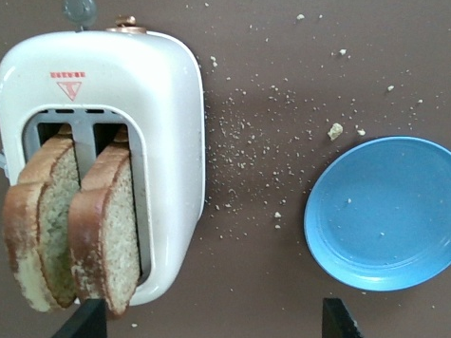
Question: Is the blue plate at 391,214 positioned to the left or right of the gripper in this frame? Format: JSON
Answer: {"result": "right"}

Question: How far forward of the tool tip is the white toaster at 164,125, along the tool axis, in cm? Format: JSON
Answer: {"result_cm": 10.5}

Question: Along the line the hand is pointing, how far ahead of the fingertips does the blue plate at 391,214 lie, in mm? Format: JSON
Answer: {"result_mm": 277}

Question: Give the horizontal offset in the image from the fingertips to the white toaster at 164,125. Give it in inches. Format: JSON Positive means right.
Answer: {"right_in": -1.7}

